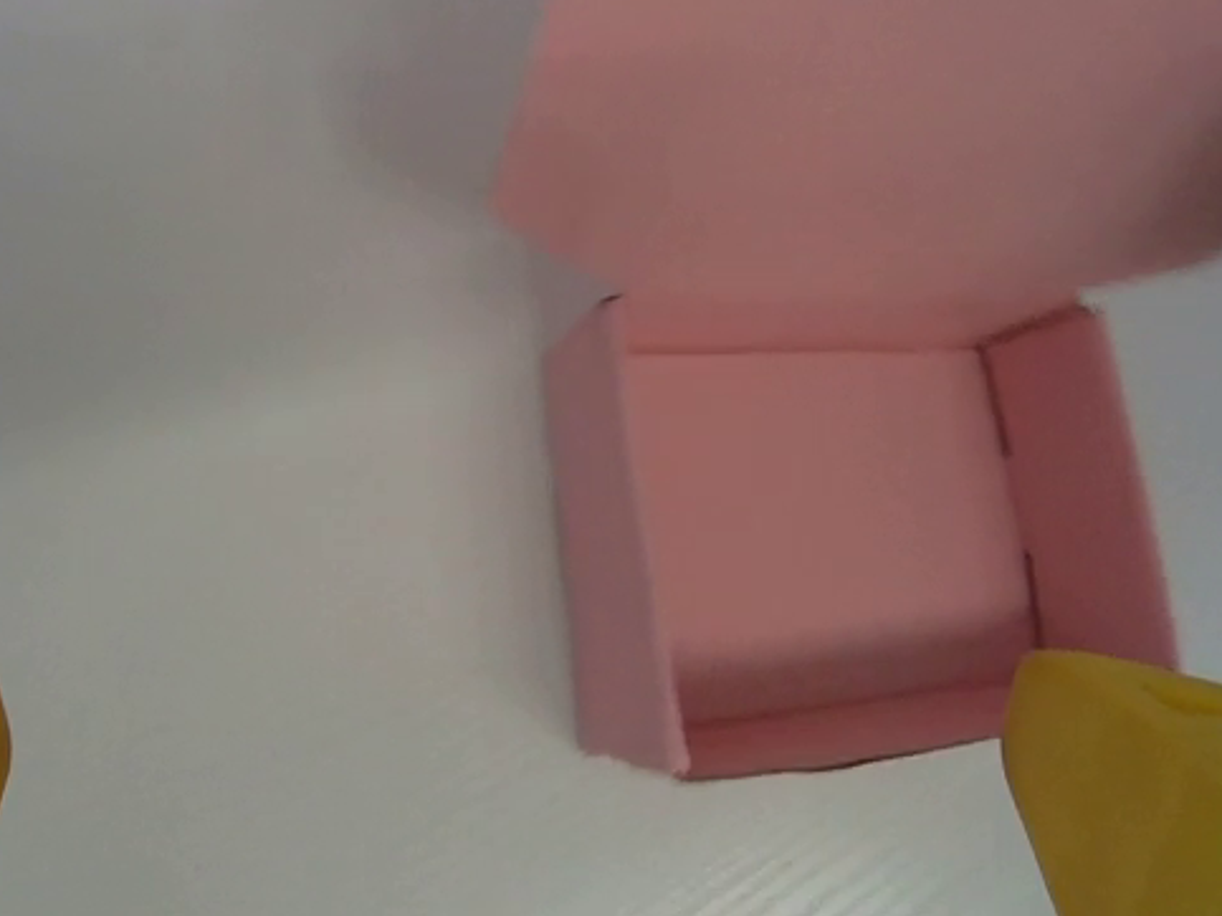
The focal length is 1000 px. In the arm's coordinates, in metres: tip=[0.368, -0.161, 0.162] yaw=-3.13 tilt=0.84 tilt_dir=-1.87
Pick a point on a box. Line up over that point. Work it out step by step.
Box: pixel (813, 514)
Where the gripper would land: (313, 682)
Error right in the picture: about 0.137 m
Error up in the picture: about 0.044 m
Picture right, in the arm's axes = (cos(yaw), sin(yaw)) = (cos(-3.13), sin(-3.13)) = (-1.000, -0.012)
Picture up, in the arm's axes = (-sin(yaw), cos(yaw)) = (0.012, -1.000)
Move = error right * picture right + error up * picture up = 0.137 * (-1.000, -0.012) + 0.044 * (0.012, -1.000) = (-0.136, -0.046) m
Target = tip + move = (0.368, -0.161) + (-0.136, -0.046) = (0.232, -0.207) m
Distance to move = sqrt((-0.136)^2 + (-0.046)^2) = 0.144 m
Lined up already (within 0.02 m)? 0.144 >= 0.02, so no
